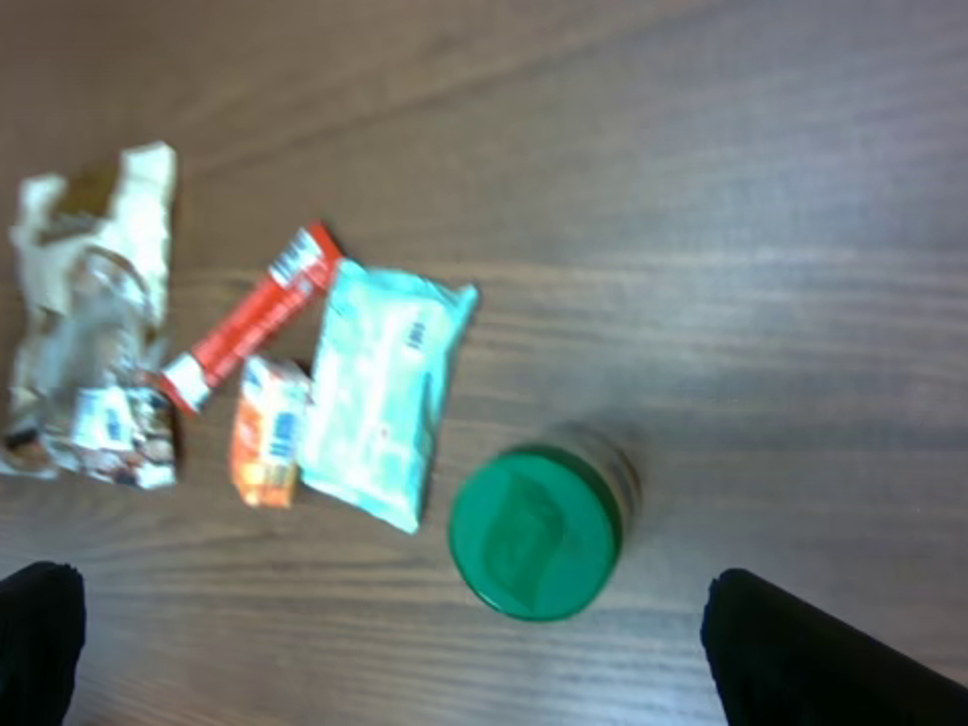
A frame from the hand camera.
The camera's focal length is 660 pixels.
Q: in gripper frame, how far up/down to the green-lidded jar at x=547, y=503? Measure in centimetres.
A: 8.1 cm down.
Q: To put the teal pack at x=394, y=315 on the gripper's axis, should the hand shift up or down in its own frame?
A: Down.
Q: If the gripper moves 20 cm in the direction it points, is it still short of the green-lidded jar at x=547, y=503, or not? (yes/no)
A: No.
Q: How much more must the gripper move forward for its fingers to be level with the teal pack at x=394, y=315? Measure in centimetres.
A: 25.3 cm.
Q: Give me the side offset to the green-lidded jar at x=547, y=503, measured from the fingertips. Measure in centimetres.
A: 5.6 cm to the right.
